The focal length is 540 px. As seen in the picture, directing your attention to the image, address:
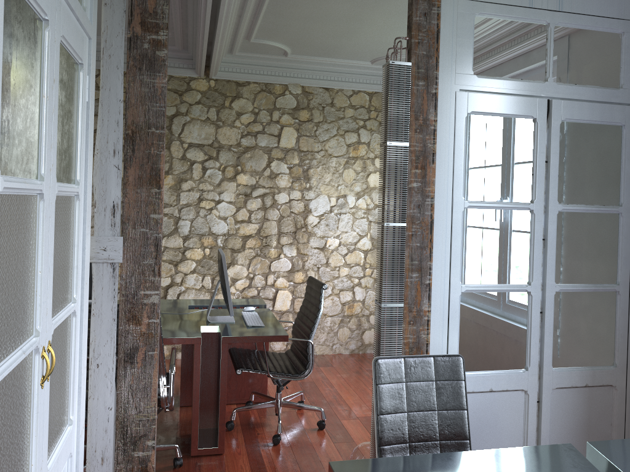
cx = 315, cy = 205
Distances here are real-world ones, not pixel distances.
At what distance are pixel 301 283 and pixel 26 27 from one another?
4.48 meters

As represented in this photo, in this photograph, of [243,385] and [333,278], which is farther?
[333,278]

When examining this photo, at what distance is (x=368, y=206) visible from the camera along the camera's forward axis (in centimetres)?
577

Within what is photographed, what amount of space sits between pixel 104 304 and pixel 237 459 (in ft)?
4.80

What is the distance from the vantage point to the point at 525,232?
2.87 m

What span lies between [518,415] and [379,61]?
360cm

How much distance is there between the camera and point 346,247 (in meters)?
5.73

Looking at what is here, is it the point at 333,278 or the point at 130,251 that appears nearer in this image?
the point at 130,251

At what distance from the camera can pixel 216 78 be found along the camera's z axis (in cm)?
540

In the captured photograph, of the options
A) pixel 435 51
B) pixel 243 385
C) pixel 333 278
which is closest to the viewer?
pixel 435 51

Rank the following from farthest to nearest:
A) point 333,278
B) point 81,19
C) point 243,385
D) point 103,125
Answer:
point 333,278 > point 243,385 > point 103,125 > point 81,19

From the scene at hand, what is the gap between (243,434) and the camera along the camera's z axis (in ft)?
12.1

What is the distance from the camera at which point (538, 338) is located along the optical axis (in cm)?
288

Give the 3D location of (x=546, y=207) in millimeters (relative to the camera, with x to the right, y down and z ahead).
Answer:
(1234, 10, 2909)

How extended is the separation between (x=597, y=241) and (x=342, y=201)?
3020 millimetres

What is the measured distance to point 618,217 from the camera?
3.00m

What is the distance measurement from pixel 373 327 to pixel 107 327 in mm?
3742

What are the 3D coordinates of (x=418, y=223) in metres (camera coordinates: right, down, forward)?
(0.51, 0.09, 2.71)

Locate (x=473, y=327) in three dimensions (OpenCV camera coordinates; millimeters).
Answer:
(817, 629, 2811)

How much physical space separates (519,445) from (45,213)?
8.52ft

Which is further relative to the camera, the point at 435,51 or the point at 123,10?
the point at 435,51

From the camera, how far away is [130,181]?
2494 millimetres

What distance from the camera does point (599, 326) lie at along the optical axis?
2.98m
